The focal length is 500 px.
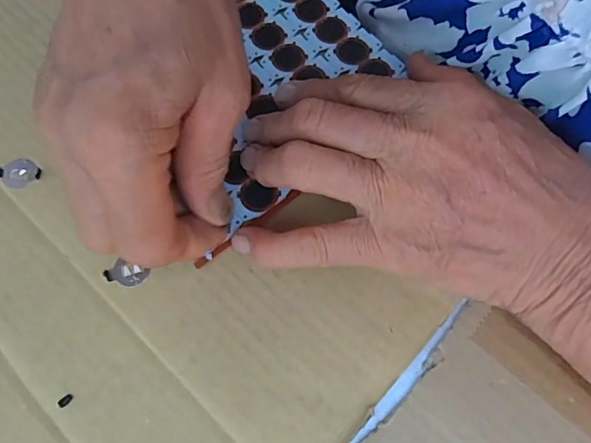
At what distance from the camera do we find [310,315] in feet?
0.721

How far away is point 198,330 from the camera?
219 mm

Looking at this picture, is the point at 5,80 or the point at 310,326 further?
the point at 5,80

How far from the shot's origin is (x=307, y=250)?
0.201 m

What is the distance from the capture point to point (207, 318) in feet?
0.724

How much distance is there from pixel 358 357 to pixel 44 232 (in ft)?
0.512

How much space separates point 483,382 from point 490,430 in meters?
0.018

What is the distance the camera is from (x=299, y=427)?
0.671 feet

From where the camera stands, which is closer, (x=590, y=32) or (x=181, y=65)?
(x=181, y=65)

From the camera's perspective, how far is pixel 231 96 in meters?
0.179

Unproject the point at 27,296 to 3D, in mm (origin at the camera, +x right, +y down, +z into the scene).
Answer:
(-119, 33, 225)

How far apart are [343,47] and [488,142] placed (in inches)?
4.52

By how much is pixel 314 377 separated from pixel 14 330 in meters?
0.132

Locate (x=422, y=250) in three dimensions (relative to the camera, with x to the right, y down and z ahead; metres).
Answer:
(0.048, 0.011, 0.188)

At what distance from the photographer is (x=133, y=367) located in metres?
0.215

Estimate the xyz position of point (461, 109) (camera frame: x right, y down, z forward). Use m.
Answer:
(0.062, -0.042, 0.184)

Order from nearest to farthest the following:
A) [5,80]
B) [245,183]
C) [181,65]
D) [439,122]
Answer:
[181,65], [439,122], [245,183], [5,80]

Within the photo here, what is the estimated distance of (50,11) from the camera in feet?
0.928

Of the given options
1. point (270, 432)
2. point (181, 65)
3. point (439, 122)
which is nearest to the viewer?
point (181, 65)

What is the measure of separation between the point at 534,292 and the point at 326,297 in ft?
0.276

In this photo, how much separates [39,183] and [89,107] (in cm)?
11.4

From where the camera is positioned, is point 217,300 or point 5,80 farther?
point 5,80

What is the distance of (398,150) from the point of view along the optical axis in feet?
0.615
